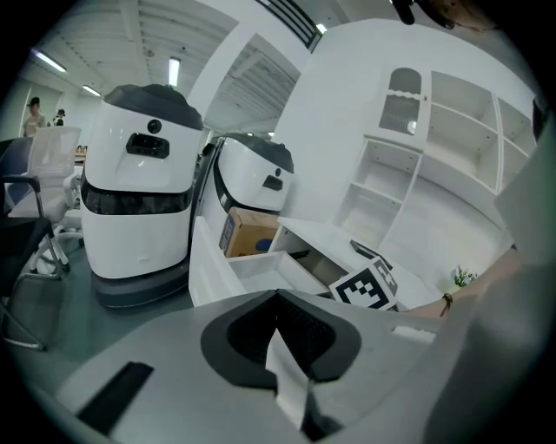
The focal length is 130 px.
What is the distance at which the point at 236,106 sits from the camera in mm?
2944

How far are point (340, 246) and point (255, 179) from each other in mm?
559

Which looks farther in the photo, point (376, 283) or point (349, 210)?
point (349, 210)

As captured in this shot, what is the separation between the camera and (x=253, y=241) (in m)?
0.54

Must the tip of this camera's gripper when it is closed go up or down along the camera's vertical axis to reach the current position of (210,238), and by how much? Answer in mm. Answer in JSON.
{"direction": "up", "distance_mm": 28}

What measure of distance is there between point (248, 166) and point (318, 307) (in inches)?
28.64

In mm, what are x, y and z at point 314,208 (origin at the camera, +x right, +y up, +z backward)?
(295, 109, -1013)

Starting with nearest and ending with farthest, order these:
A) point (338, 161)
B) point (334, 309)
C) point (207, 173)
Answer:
point (334, 309)
point (207, 173)
point (338, 161)

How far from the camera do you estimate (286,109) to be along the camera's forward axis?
1308 mm

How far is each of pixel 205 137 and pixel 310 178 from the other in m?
6.05

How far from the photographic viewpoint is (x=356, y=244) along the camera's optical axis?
45.3 centimetres

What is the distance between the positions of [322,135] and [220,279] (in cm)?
126.0

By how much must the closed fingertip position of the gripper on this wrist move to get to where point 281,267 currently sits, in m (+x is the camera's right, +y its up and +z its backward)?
(0.007, -0.114, -0.358)

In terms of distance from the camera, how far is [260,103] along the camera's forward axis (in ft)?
8.47

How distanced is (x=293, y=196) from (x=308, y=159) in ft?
1.19

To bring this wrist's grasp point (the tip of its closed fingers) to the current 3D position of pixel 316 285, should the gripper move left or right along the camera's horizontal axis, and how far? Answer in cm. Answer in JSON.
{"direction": "right", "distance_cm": 11.1}

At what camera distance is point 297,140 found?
1.17 m

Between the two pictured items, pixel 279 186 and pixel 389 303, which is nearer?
pixel 389 303

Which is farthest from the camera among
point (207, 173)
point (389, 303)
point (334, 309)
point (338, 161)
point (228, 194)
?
point (338, 161)

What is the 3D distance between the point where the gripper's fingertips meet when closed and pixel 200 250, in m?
0.17

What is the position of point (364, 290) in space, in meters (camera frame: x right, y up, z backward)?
(0.105, -0.083, -0.132)

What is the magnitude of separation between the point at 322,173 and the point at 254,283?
940mm

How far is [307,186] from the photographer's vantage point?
1.07 meters

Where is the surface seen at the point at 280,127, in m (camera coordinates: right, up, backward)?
(0.029, 1.117, -1.351)

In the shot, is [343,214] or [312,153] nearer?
[343,214]

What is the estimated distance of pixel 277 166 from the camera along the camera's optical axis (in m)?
0.77

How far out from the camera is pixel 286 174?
33.92 inches
